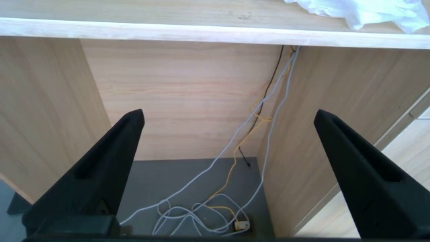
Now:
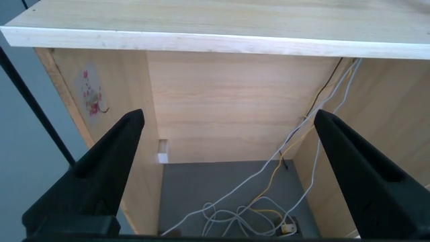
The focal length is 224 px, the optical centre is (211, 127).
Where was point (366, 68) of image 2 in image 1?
[302, 63]
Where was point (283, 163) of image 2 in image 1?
[244, 161]
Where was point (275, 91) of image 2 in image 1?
[222, 88]
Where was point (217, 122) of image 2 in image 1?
[170, 118]
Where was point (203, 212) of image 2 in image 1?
[158, 209]
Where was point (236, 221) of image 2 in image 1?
[189, 218]
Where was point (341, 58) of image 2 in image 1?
[281, 53]
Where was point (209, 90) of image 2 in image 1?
[155, 86]
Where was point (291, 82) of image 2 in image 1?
[236, 78]
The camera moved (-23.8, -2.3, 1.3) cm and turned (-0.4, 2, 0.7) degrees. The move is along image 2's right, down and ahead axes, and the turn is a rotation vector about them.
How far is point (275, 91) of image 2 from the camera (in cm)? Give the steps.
Same point in image 1: (222, 88)
Lens distortion: small
With the camera's turn undone = (222, 88) rotated by (0.4, -2, -0.7) degrees = (214, 86)
Shift in x = 214 - 275 = -61 px
Pixels from centre = 214 - 211 = 3 px
Depth = (focal length × move right - pixels from centre × move ahead) / shift = (224 × (-23.8) - 3 × 1.3) / (-61) = (-5331.2 - 3.9) / (-61) = -5335.1 / (-61) = 87.5 cm
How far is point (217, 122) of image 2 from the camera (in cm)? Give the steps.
Same point in image 1: (170, 118)
Lens distortion: small
With the camera's turn undone = (170, 118) rotated by (0.4, -2, -0.7) degrees = (162, 117)
Shift in x = 162 - 217 = -55 px
Pixels from centre = 162 - 211 = -49 px
Depth = (focal length × move right - pixels from centre × move ahead) / shift = (224 × (-23.8) - (-49) × 1.3) / (-55) = (-5331.2 - (-63.7)) / (-55) = -5267.5 / (-55) = 95.8 cm
